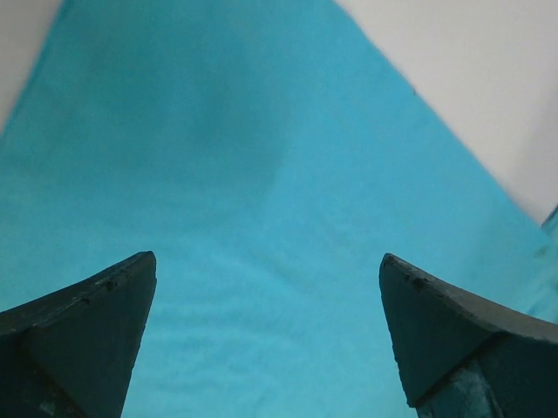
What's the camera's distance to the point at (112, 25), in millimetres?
The point at (112, 25) has a depth from the camera of 168 millimetres.
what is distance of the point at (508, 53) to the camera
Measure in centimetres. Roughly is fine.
The z-distance from the camera to the point at (508, 53) is 27 centimetres.
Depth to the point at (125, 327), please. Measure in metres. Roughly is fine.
The distance between the lens and the point at (125, 327) is 0.12 metres.
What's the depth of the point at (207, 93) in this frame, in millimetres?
The point at (207, 93) is at a depth of 195 millimetres.
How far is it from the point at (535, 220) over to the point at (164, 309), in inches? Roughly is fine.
A string stretched from the point at (535, 220) to the point at (164, 309) would measure 13 inches.
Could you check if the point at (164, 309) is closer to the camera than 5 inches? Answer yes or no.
No.
